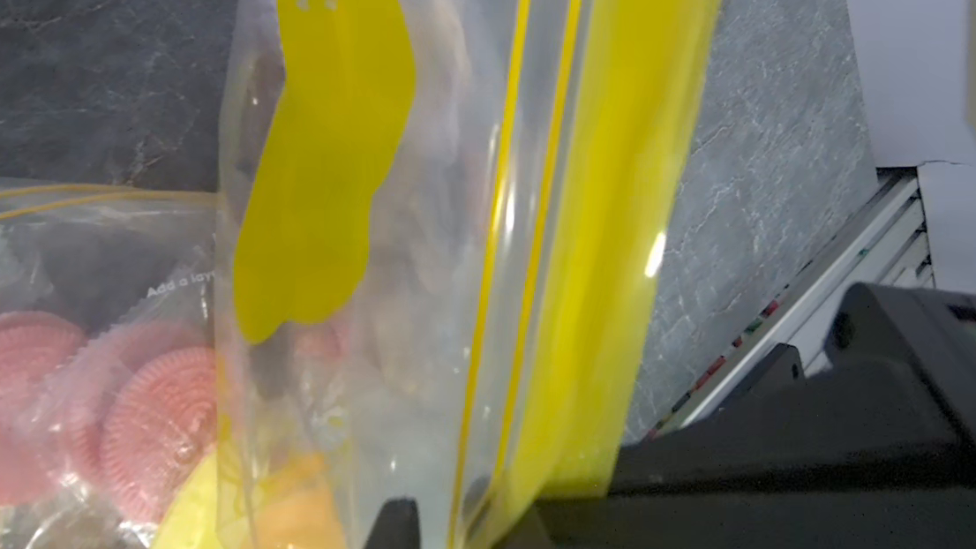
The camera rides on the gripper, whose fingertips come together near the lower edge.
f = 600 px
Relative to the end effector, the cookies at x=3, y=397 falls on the left.
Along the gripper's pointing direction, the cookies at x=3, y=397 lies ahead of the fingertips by 6 cm.
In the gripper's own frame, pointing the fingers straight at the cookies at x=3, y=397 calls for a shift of 12 cm left and 3 cm down.
